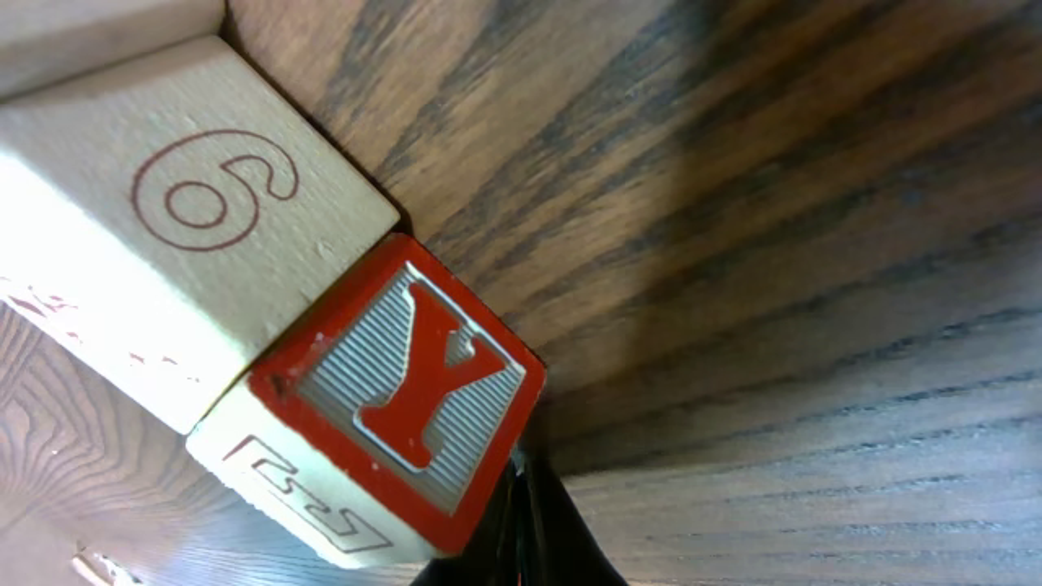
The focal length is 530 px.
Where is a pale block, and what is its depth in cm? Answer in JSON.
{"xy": [189, 214], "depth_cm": 5.3}
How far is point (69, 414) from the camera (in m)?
0.22
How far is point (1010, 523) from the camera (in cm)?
6.2
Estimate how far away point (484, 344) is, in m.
0.07
